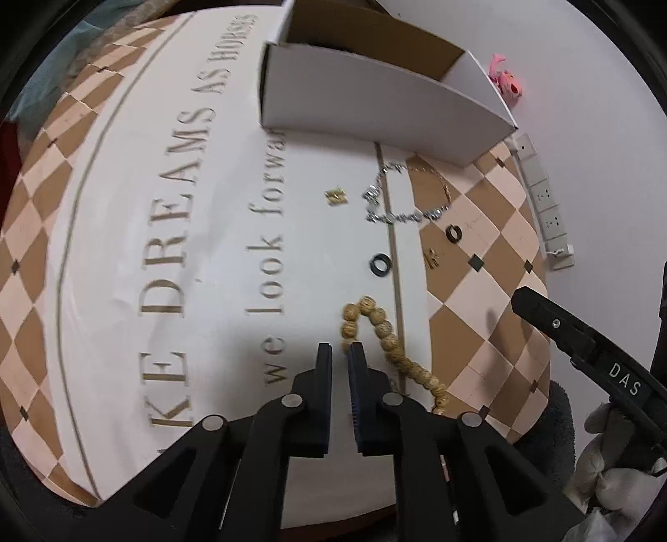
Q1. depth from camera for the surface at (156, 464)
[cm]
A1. About 4.3cm

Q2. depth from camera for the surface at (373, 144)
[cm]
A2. About 17.0cm

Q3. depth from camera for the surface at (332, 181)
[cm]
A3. About 15.4cm

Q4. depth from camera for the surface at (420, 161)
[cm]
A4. About 17.9cm

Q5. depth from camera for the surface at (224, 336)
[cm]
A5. About 12.1cm

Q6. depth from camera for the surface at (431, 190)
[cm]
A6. About 17.7cm

